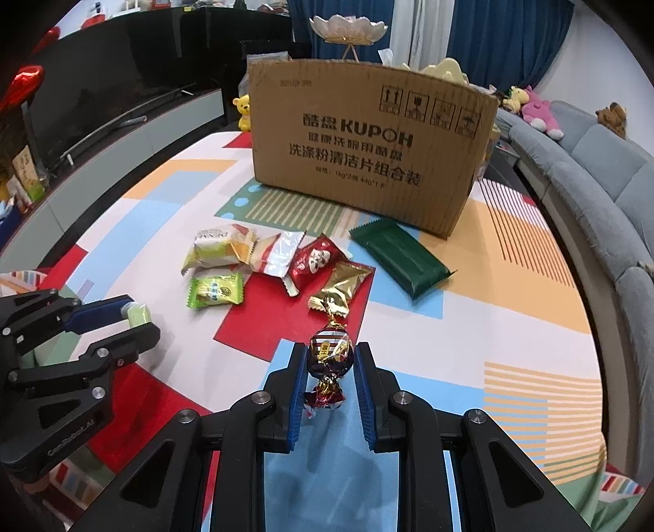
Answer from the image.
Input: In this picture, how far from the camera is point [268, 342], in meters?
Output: 0.166 meters
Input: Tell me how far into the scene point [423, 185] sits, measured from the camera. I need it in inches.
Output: 8.1 inches
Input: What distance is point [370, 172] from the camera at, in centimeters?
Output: 22.0 centimeters
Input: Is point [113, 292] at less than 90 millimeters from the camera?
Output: no
